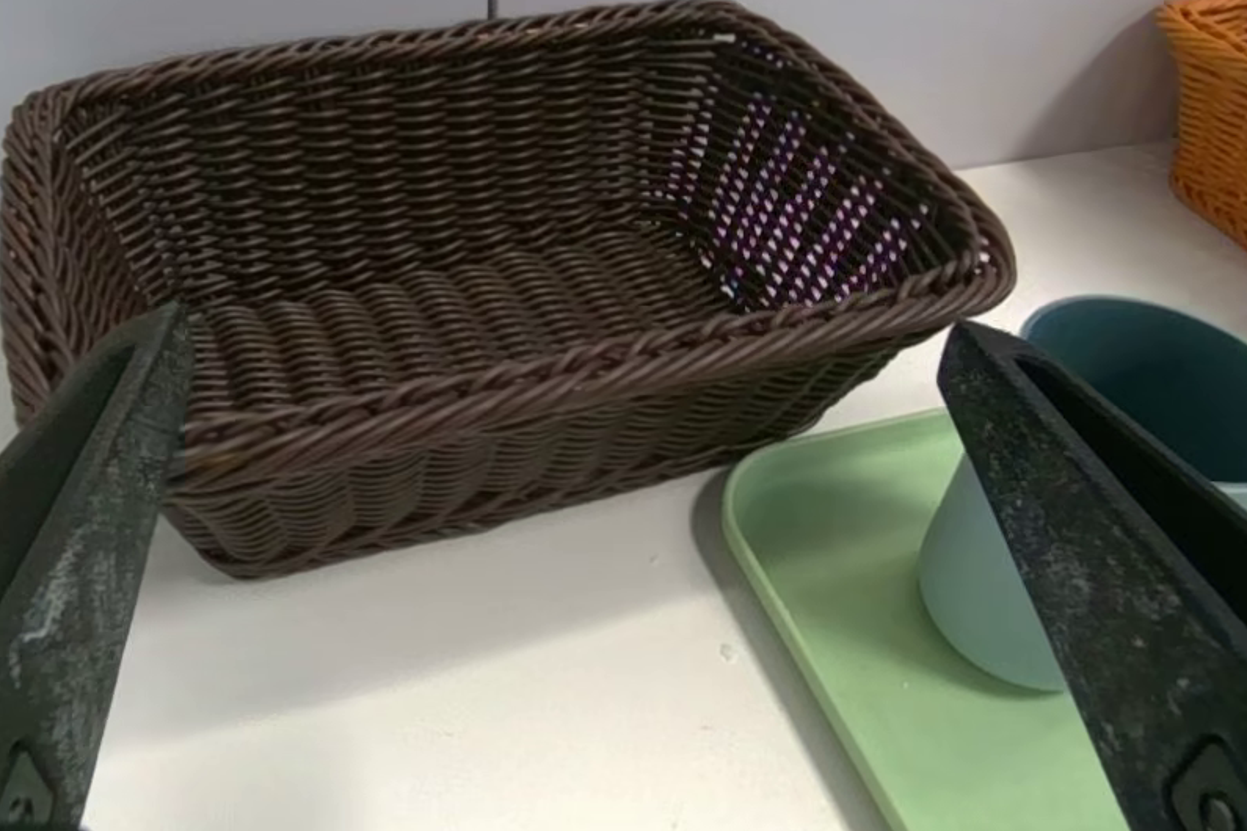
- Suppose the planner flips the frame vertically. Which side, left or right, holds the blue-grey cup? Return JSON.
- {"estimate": "right"}
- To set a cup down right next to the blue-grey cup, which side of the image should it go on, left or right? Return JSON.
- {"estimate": "right"}
